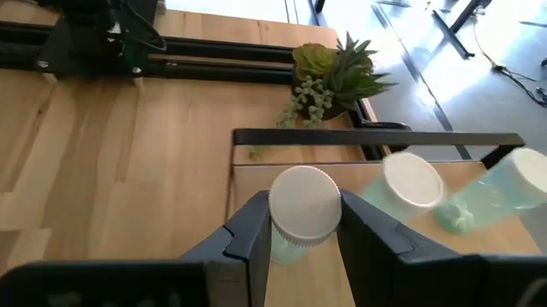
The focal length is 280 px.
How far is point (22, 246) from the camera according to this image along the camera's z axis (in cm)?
24.9

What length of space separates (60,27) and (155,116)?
185 millimetres

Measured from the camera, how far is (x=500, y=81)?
7.665ft

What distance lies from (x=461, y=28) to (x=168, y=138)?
3.323 m

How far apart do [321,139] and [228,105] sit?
268 millimetres

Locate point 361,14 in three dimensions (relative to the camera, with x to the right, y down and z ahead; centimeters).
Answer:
(76.3, -130.2, 254.9)

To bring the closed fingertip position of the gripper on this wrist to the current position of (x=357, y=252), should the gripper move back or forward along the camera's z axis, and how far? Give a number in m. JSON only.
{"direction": "back", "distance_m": 0.030}

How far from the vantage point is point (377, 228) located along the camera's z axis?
0.235ft

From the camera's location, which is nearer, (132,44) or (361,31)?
(132,44)

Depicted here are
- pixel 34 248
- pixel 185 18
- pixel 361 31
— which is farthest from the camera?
pixel 361 31

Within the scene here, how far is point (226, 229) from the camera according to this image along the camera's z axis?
71 mm

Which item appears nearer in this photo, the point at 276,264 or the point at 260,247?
the point at 260,247

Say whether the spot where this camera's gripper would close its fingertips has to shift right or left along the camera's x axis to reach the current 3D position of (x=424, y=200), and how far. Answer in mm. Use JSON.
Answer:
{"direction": "right", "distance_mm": 47}

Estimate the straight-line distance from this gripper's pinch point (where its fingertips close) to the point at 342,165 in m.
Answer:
0.089

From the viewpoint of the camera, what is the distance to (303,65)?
370mm

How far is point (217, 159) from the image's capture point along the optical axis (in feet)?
1.128

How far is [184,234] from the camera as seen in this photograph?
28.4cm

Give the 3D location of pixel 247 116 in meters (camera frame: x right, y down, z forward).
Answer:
(-0.044, -0.054, 0.394)

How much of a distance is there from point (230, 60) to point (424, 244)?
43.6 cm

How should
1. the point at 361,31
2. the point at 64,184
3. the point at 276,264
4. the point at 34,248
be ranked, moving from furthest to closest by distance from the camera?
the point at 361,31, the point at 64,184, the point at 34,248, the point at 276,264

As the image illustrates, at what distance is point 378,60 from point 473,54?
105.9 cm

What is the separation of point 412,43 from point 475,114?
84.8 cm

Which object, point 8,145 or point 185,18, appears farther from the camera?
point 185,18

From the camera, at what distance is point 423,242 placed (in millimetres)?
65

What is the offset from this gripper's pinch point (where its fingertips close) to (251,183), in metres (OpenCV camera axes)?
(-0.027, -0.001, 0.058)

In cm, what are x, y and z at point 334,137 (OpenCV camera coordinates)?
(3.2, -0.9, 15.8)

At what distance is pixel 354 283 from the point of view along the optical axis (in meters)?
0.082
